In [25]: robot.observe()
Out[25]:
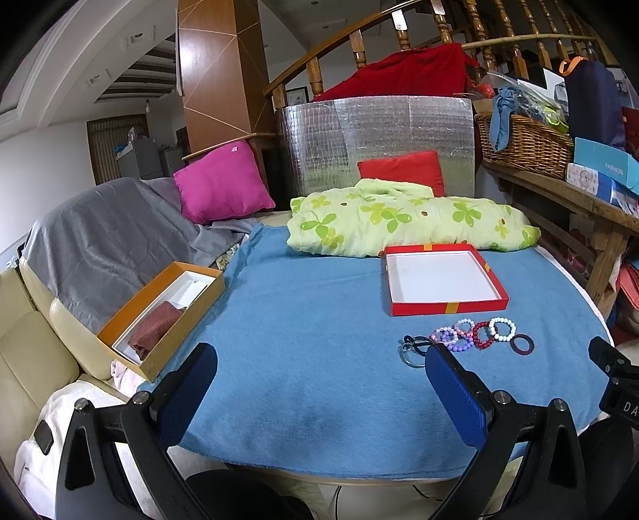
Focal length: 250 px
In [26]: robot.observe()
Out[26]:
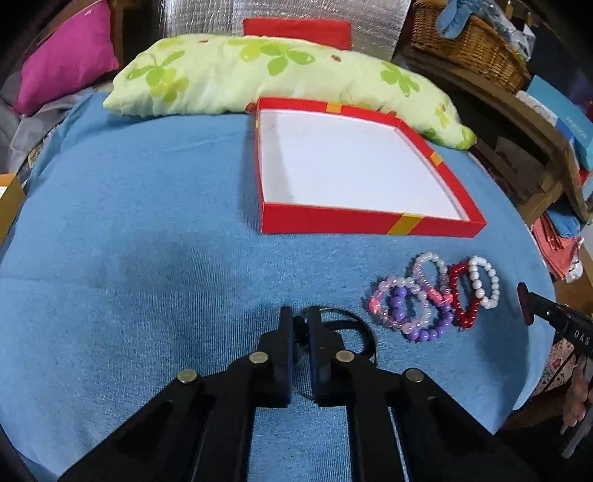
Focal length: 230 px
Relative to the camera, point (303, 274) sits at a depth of 16.3 cm.
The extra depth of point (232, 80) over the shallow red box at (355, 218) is 9.3 cm.
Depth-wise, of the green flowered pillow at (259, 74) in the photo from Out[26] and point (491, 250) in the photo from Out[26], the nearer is point (491, 250) in the photo from Out[26].
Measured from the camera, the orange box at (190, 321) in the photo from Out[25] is 52.3 cm away.
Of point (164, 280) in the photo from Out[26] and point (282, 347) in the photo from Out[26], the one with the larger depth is point (164, 280) in the photo from Out[26].
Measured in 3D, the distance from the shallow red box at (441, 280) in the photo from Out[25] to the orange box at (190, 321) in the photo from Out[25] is 60.5 cm.
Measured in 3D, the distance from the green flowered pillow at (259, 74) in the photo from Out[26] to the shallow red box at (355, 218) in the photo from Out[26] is 28.8 cm.
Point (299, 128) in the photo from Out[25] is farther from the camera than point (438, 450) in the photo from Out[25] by 85.7 cm.
